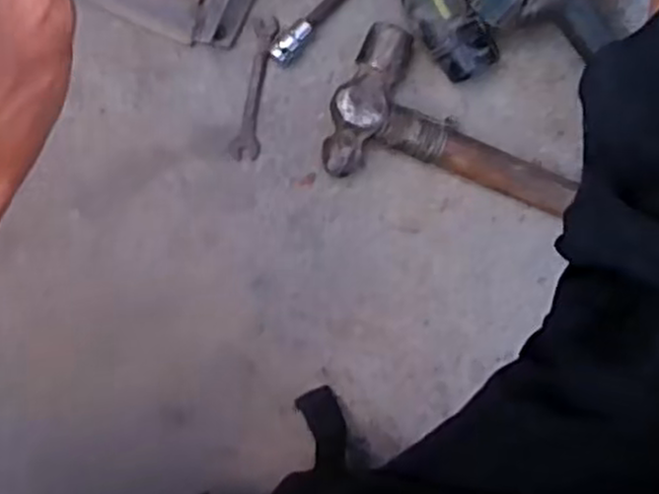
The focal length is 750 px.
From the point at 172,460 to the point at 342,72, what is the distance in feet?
1.15

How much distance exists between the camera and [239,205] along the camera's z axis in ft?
2.04

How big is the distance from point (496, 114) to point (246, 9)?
0.731ft

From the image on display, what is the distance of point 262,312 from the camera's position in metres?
0.63

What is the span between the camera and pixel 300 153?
2.033 ft

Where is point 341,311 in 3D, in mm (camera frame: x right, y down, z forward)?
(11, 54, 638)

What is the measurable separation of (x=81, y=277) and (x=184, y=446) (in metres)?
0.16

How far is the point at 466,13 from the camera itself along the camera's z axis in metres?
0.57

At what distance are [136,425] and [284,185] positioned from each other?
0.23 metres

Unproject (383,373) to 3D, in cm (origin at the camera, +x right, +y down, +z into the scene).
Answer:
(4.6, 10.6, 64.1)

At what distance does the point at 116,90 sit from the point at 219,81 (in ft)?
0.27

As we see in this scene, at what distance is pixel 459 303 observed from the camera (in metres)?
0.64

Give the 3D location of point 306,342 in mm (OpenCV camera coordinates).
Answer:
(-19, 80, 641)

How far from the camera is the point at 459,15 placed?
0.57 meters

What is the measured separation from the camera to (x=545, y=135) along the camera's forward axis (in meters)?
0.63

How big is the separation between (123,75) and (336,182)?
0.19m

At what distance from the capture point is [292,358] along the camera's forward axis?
0.64m

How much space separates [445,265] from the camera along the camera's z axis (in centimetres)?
63.6
